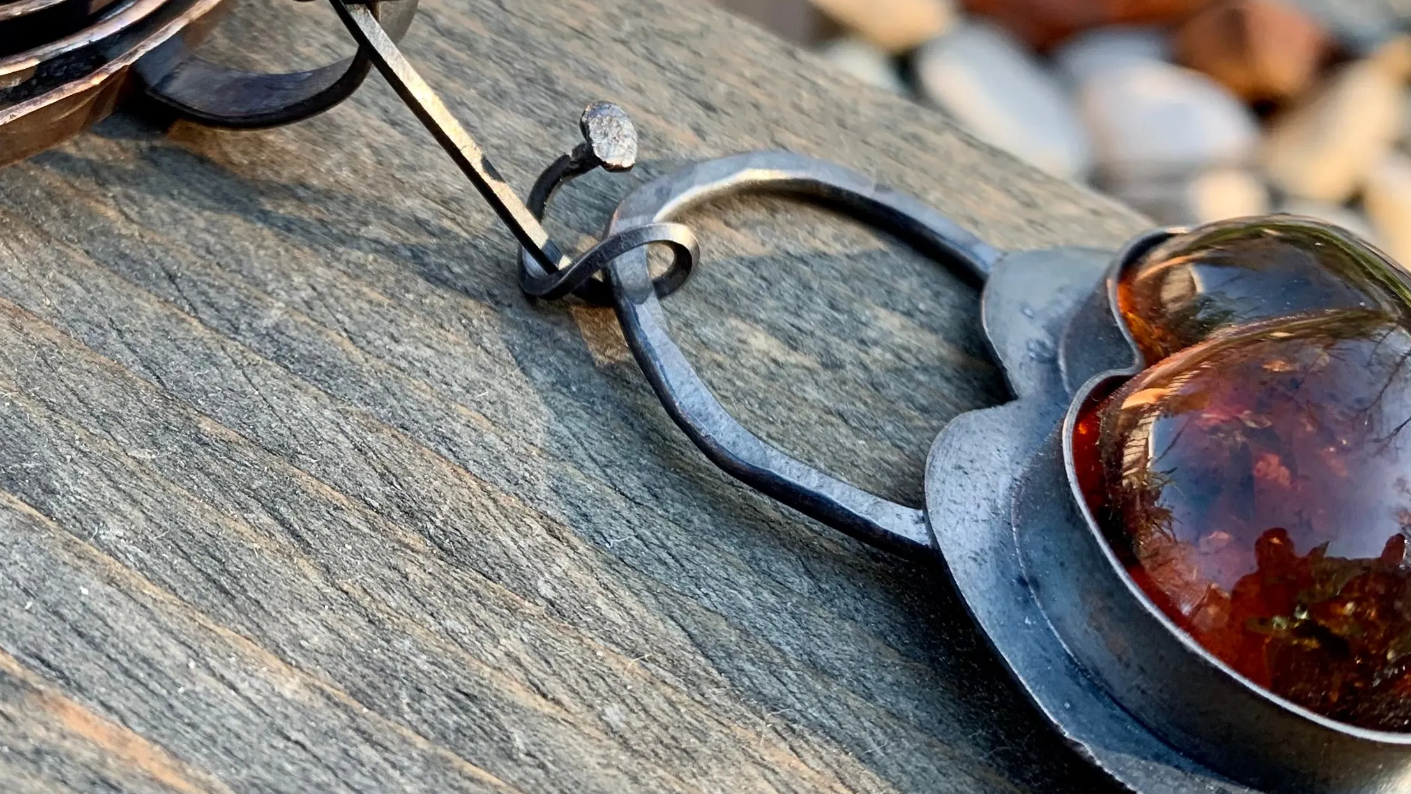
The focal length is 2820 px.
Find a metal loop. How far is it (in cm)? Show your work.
Pixel: (689, 380)
Edge pixels: (741, 158), (818, 519)
Apparent size = √((818 − 741)² + (519 − 158)²) = 369 px
Physical size ≈ 2.0 cm
Depth = focal length × physical size ÷ apparent size = 2820 × 2.0 ÷ 369 = 15.3 cm
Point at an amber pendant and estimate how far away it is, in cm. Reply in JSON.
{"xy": [1238, 527], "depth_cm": 14.0}
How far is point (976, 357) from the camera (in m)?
0.17
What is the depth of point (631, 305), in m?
0.16
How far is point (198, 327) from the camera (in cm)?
15.5
